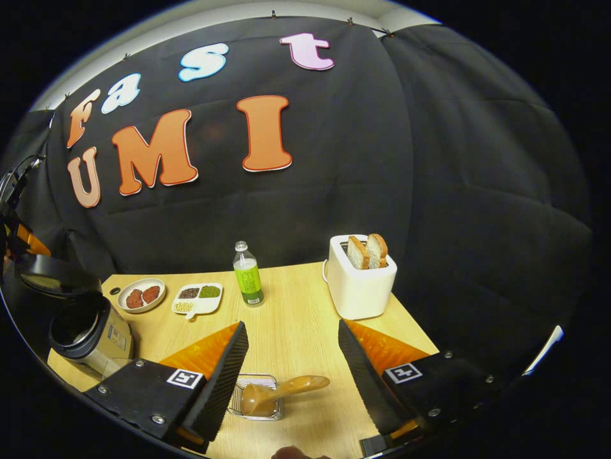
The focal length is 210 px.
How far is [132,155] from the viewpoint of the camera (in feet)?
1.644

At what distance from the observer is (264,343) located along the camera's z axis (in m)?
0.383

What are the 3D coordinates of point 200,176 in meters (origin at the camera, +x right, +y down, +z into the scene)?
(-0.347, -0.204, 0.601)

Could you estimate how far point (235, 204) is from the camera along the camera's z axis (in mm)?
661

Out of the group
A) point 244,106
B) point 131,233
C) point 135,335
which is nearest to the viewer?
point 135,335

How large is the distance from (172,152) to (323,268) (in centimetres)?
70.2

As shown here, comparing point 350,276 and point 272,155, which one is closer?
point 350,276

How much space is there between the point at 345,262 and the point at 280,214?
0.352 m

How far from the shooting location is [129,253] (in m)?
0.650

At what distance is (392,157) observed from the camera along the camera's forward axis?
0.682m

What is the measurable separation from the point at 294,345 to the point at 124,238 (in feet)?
2.726

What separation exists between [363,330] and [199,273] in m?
0.793

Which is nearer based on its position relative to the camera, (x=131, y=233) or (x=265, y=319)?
(x=265, y=319)

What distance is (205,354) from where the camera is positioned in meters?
0.083

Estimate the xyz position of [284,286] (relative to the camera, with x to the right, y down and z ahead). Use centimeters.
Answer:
(-6.4, 20.2, 61.2)

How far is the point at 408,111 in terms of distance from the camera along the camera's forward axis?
622 millimetres

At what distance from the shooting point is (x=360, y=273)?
0.386 metres

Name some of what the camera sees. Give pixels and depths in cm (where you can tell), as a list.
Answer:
- wooden spoon (286, 389)
- light wooden table (293, 319): 46.5 cm
- wire holder (255, 397)
- white toaster (359, 280): 38.6 cm
- divided dish (196, 299): 52.0 cm
- cooker (88, 332)
